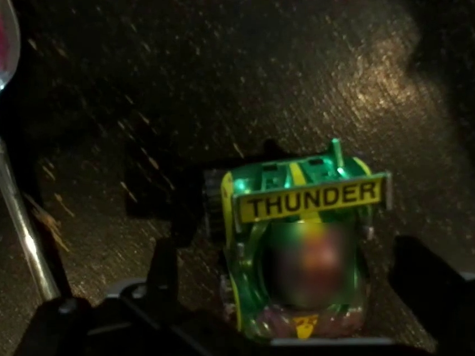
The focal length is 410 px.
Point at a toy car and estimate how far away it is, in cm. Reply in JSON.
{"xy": [289, 207], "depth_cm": 13.0}
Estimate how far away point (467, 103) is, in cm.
17.5
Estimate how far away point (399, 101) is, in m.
0.172
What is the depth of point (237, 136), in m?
0.169
